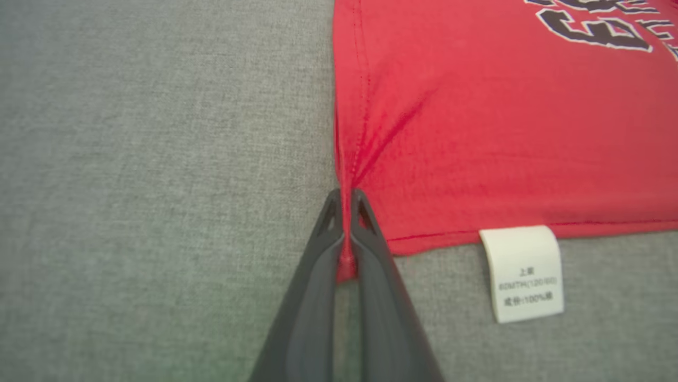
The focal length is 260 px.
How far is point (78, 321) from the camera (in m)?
0.077
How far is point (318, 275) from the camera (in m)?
0.067
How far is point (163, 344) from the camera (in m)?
0.077
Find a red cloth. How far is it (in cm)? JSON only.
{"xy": [507, 121], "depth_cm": 12.1}
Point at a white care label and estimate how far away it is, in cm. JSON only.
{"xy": [521, 247], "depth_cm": 9.0}
